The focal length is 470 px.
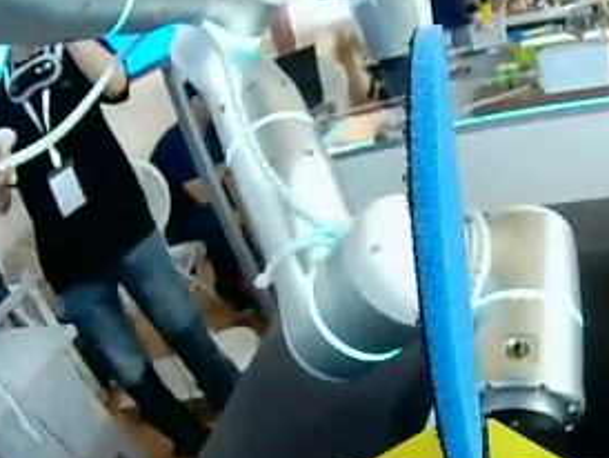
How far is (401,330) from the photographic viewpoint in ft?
1.071

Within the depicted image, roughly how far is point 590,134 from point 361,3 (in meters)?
1.094

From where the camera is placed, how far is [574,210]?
2.008 ft

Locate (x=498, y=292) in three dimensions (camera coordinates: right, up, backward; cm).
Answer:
(13.9, -4.6, -31.5)

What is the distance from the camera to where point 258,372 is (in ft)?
1.900

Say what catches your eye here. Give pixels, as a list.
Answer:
- insole (434, 194)

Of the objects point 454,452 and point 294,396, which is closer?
point 454,452

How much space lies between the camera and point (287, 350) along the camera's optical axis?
1.960ft

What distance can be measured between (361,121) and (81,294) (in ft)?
3.293

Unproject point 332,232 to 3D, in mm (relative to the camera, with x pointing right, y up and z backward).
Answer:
(24, -3, -409)

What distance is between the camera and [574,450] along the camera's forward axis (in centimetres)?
30.0

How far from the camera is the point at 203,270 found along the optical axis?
254.9 centimetres

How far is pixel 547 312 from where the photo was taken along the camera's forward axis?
291 millimetres

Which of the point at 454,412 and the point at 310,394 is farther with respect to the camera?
the point at 310,394

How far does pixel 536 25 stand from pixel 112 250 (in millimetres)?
2613

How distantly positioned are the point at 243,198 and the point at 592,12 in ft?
8.250

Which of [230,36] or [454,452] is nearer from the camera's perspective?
[454,452]

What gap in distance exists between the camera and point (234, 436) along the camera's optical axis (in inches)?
19.30
